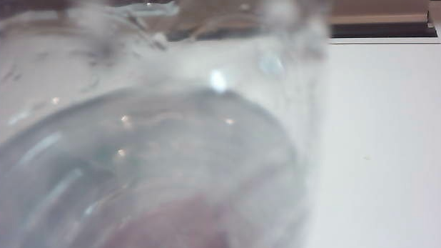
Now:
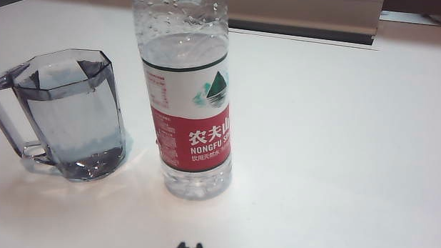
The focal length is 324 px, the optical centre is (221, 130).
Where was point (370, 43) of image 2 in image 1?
[433, 34]
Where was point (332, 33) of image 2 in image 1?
[370, 28]
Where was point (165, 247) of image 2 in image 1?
out of view
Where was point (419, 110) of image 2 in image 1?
out of view
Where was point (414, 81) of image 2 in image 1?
out of view
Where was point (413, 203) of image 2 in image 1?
out of view
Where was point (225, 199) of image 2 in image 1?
out of view
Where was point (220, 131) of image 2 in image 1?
out of view
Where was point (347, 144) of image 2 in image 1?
out of view
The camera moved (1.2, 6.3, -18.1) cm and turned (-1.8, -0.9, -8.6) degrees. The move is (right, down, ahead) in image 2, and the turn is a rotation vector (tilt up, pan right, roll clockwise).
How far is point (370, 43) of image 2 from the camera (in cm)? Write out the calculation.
Same point in image 1: (433, 34)
Lens distortion: small
Without the rotation = (433, 34) rotated by (1.8, 0.9, 8.6) degrees = (455, 56)
Shift in x = 455 − 370 = 85 px
Pixels from centre = 455 − 221 = 234 px
Depth = (focal length × move right − pixels from centre × move ahead) / shift = (324 × 1.2 − 234 × (-18.1)) / 85 = (388.8 − (-4235.4)) / 85 = 4624.2 / 85 = 54.4 cm
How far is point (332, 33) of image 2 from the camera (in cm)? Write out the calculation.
Same point in image 1: (370, 28)
Lens distortion: small
Without the rotation = (370, 28) rotated by (1.8, 0.9, 8.6) degrees = (392, 40)
Shift in x = 392 − 332 = 60 px
Pixels from centre = 392 − 221 = 171 px
Depth = (focal length × move right − pixels from centre × move ahead) / shift = (324 × 1.2 − 171 × (-18.1)) / 60 = (388.8 − (-3095.1)) / 60 = 3483.9 / 60 = 58.1 cm
